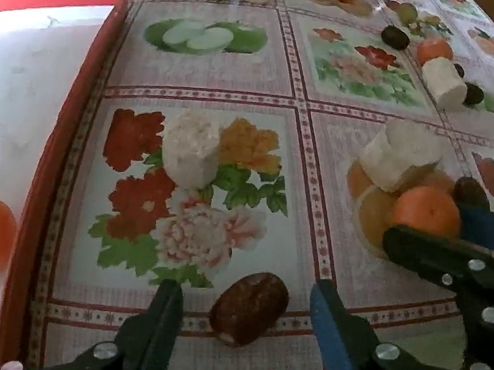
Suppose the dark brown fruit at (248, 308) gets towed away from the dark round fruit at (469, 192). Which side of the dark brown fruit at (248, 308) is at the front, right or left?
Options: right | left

left

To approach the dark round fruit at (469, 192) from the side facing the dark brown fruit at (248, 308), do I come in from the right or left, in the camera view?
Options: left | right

left

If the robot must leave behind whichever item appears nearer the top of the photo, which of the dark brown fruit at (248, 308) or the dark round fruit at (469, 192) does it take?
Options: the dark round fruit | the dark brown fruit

the dark brown fruit

